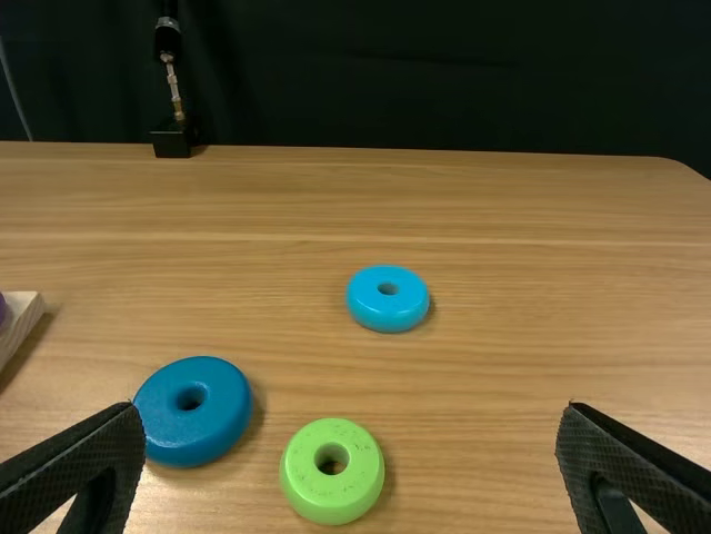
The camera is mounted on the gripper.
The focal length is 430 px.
Prompt: How much distance separates the camera from point (x=592, y=20) (millimeters)? A rough figure will do.
Response: ~583 mm

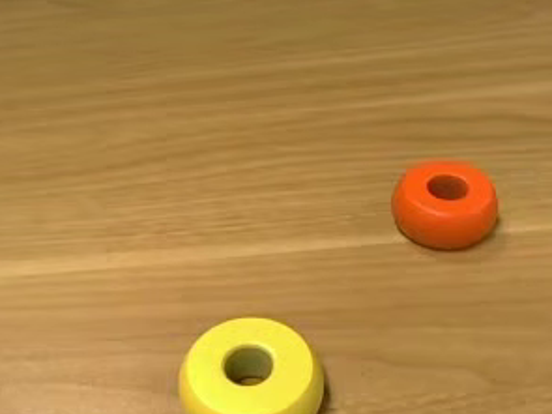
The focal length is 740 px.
Prompt: How much distance separates the camera from point (x=335, y=182) (millimeters)? A rough figure will do.
Response: ~347 mm

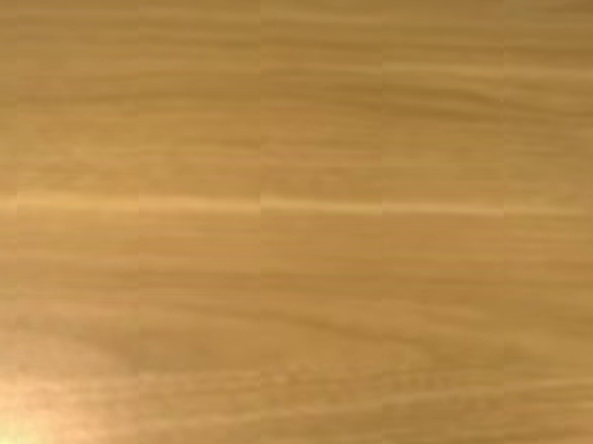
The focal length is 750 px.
Prompt: How much distance separates the camera from point (x=413, y=35) (millimeters)? A rough figure will do.
Response: ~423 mm

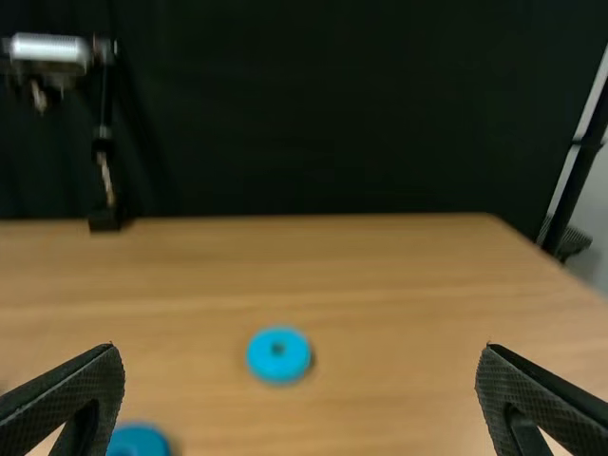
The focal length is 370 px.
Prompt: How much distance separates the camera from point (x=524, y=248) (millimeters)? A rough figure will do.
Response: ~595 mm

